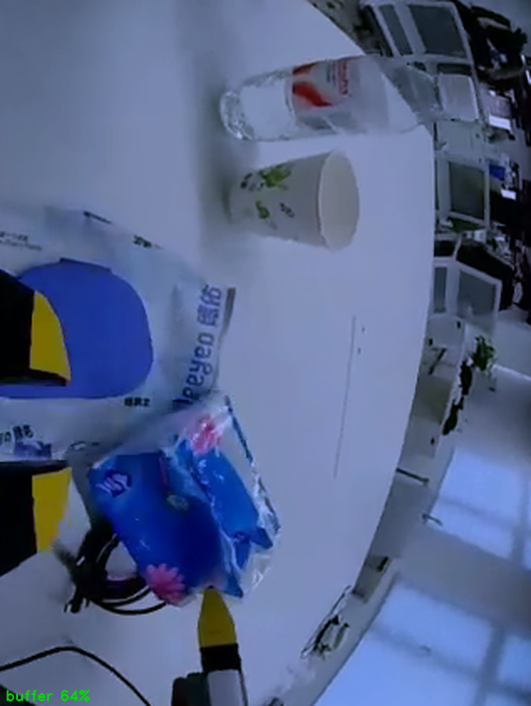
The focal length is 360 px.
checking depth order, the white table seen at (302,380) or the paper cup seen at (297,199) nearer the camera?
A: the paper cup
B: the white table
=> A
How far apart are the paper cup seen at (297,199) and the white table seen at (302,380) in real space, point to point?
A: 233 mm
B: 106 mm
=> A
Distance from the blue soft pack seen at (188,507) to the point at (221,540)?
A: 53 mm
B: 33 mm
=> B
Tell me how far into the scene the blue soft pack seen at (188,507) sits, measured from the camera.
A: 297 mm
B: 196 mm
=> B
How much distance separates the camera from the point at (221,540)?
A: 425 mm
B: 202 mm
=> B
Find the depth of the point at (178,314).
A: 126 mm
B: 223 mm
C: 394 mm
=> B
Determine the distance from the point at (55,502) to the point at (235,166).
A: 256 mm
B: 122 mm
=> A
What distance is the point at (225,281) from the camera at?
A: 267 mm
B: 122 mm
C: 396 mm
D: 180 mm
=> A
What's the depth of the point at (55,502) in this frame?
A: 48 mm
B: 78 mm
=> B
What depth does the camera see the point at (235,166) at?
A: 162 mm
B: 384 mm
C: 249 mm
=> C
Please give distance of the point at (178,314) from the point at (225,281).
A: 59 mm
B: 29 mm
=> A
